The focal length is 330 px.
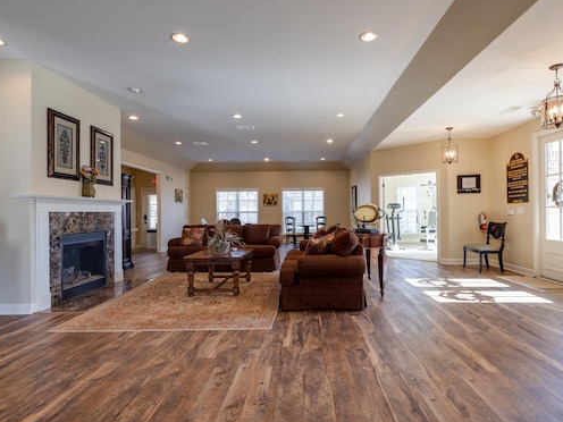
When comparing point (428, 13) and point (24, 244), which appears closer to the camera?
point (428, 13)

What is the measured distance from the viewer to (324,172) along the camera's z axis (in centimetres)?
1202

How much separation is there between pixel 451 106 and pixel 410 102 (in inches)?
22.1

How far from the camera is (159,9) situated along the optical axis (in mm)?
2830

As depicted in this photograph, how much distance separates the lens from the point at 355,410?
6.31ft

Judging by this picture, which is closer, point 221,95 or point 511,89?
point 511,89

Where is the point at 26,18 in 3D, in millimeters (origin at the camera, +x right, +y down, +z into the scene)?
(-2261, -1719, 3041)

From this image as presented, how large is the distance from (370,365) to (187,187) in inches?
417

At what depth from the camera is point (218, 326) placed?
11.1 feet

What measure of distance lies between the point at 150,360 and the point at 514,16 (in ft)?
12.7

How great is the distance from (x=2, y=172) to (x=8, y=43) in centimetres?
141

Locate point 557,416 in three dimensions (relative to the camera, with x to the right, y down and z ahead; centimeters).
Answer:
(154, 114, 178)

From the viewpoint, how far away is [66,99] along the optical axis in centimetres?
448

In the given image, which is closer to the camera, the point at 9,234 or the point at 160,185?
the point at 9,234

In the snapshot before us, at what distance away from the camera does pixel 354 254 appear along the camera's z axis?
3.94m

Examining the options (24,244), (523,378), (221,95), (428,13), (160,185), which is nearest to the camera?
(523,378)

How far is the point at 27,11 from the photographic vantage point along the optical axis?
2923 millimetres

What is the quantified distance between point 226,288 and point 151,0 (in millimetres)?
3639

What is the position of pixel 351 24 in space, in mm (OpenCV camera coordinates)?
(653, -1732, 2991)

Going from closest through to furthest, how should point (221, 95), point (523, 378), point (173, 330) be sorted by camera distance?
point (523, 378), point (173, 330), point (221, 95)

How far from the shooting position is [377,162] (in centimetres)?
771

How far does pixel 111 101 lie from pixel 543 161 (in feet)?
22.6

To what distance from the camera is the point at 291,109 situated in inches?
219
